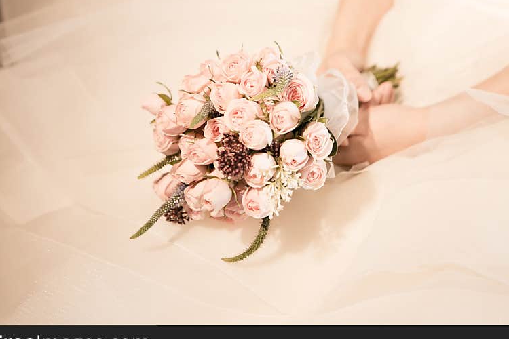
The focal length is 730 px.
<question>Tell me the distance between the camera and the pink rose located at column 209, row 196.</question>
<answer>roughly 0.69 m</answer>
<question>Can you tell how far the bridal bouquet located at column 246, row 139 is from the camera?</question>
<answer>roughly 0.68 m</answer>
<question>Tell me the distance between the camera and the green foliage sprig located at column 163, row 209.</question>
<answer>roughly 0.73 m</answer>
